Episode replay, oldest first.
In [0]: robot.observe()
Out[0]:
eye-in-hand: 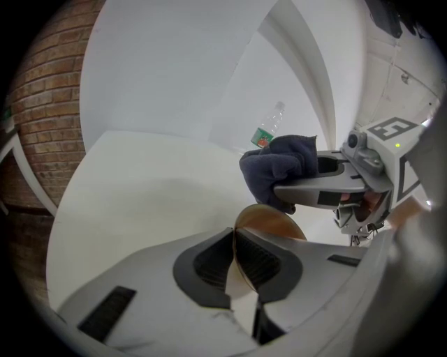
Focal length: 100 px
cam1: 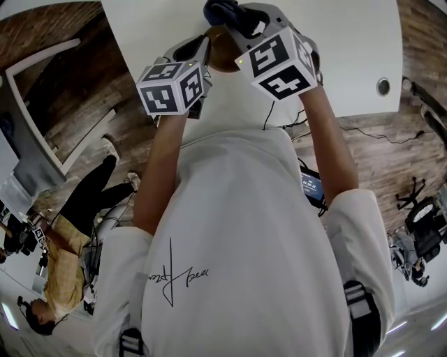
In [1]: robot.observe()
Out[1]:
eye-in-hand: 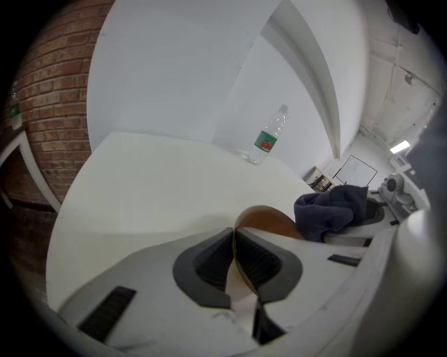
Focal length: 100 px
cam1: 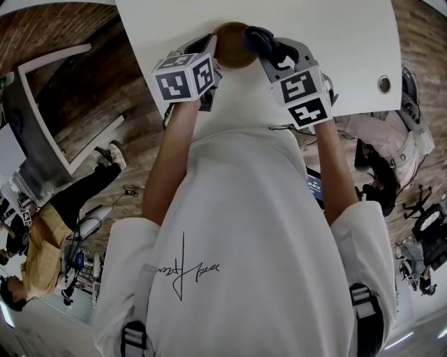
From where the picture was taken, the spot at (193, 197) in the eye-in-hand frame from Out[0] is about seventeen centimetres away.
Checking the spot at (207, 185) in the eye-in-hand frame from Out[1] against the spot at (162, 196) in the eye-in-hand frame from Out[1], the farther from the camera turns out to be the spot at (207, 185) in the eye-in-hand frame from Out[1].
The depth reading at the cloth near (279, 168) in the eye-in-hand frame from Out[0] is ten centimetres.
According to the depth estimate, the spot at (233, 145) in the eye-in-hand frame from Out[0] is forty-six centimetres from the camera.
